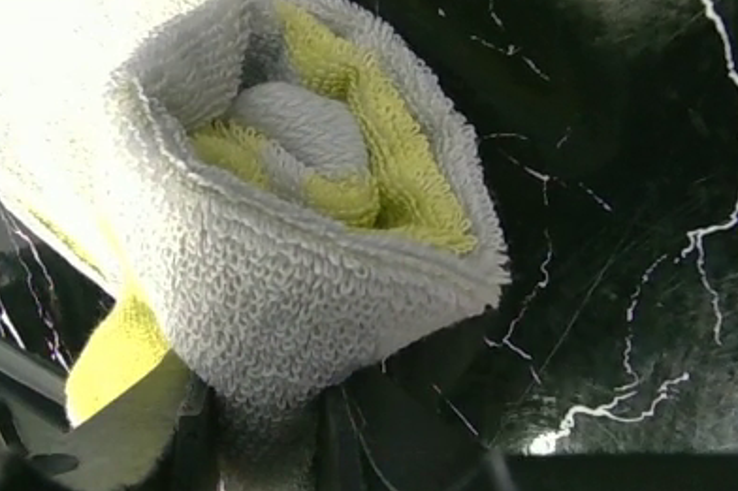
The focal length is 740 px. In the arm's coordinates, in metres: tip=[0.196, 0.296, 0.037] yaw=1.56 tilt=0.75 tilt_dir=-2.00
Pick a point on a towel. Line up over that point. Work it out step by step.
Towel: pixel (221, 136)
Where the gripper would land: (343, 265)
Error right in the picture ~ -0.001 m
Error up in the picture ~ 0.045 m
Picture right, in the arm's axes = (cos(yaw), sin(yaw)) = (cos(1.56), sin(1.56)) = (0.011, 1.000)
Picture up, in the arm's axes = (-sin(yaw), cos(yaw)) = (-1.000, 0.011)
Move = error right * picture right + error up * picture up = -0.001 * (0.011, 1.000) + 0.045 * (-1.000, 0.011) = (-0.045, -0.001) m
Target = tip + move = (0.196, 0.296) + (-0.045, -0.001) = (0.151, 0.295) m
Distance to move = sqrt((-0.045)**2 + (-0.001)**2) = 0.045 m
Lined up to begin with (within 0.02 m)? 0.045 >= 0.02, so no
